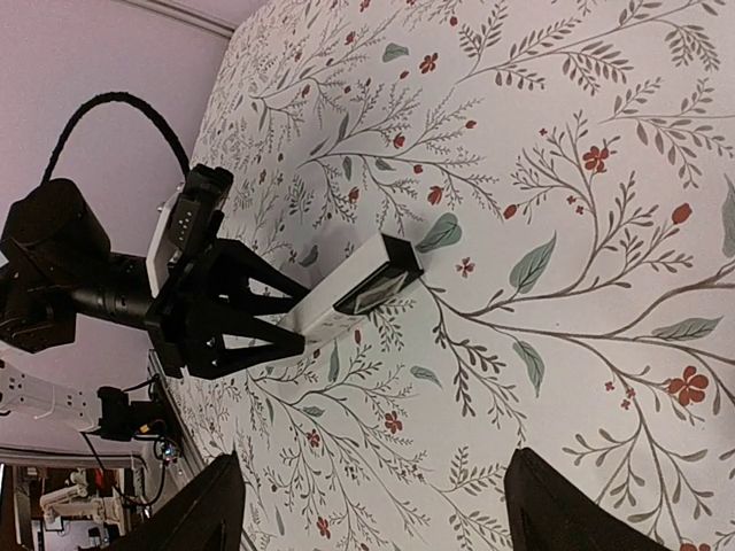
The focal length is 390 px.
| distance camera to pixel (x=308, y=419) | 28.9 centimetres |
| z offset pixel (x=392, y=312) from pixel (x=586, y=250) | 8.4 centimetres |
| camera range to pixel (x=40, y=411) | 40.3 centimetres |
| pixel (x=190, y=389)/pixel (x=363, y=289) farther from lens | pixel (x=190, y=389) |
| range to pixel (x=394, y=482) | 21.6 centimetres |
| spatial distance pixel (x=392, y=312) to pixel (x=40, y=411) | 54.5 centimetres |
